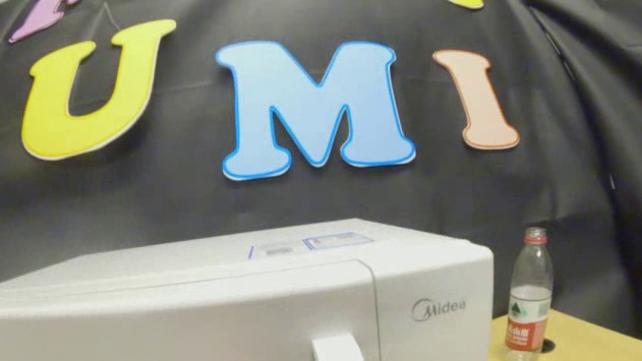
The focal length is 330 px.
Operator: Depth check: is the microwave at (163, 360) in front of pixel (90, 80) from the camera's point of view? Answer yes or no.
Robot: yes
